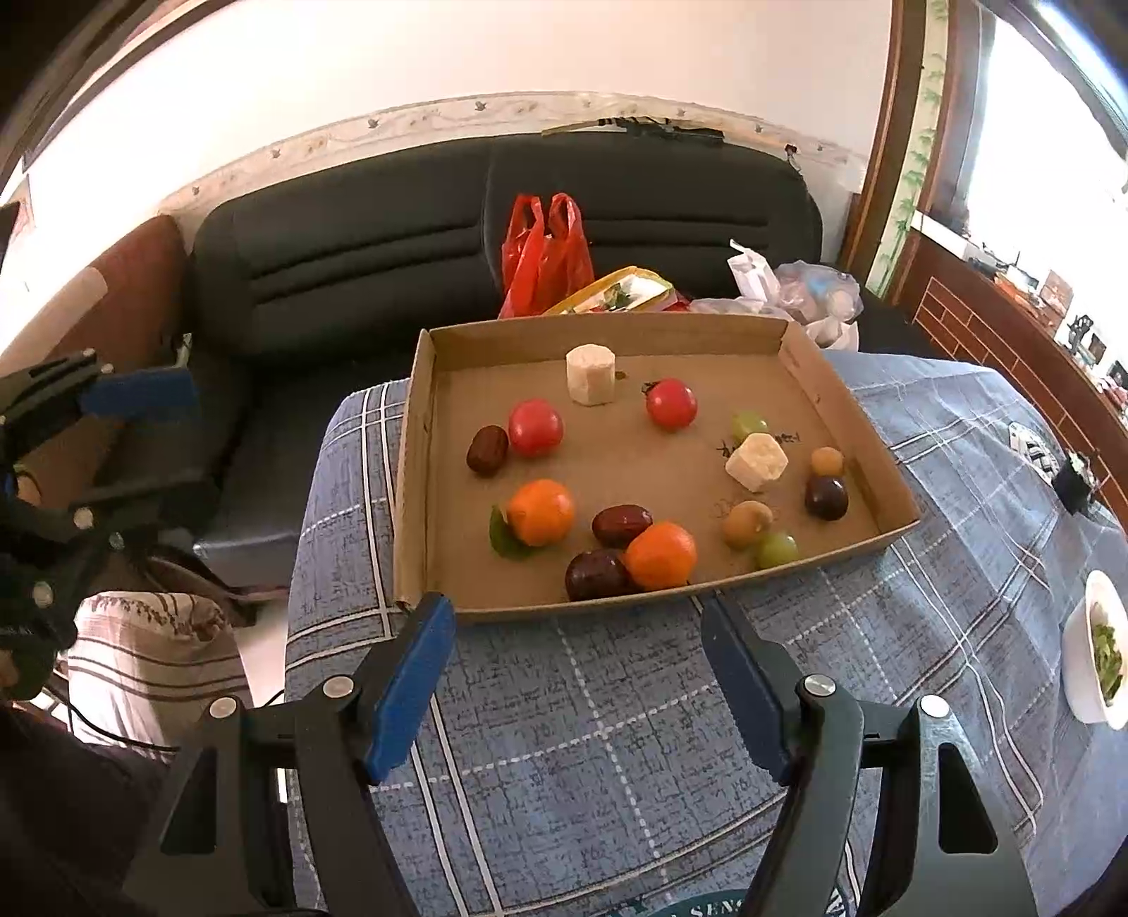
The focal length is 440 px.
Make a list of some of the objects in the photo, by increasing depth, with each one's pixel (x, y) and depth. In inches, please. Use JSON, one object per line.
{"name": "brown date", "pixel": [598, 573], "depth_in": 7.8}
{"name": "green grape", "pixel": [777, 548], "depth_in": 8.5}
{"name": "brown date", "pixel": [617, 526], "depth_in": 8.7}
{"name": "banana piece", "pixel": [760, 460], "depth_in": 9.5}
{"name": "red tomato", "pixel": [536, 428], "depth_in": 9.7}
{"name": "brown date", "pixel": [487, 452], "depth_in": 9.7}
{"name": "red tomato", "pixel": [671, 405], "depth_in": 10.4}
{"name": "banana piece", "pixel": [591, 368], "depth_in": 10.7}
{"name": "green grape", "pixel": [744, 424], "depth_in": 10.7}
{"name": "cardboard box", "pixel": [658, 446], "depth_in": 10.8}
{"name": "white plastic bag", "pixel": [829, 333], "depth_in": 32.9}
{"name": "black leather sofa", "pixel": [304, 294], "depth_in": 33.3}
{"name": "red plastic bag", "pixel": [541, 268], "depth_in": 33.7}
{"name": "white plastic bag", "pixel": [739, 305], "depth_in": 34.2}
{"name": "white plastic bag", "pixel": [819, 291], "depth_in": 34.2}
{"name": "white plastic bag", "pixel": [756, 281], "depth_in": 34.9}

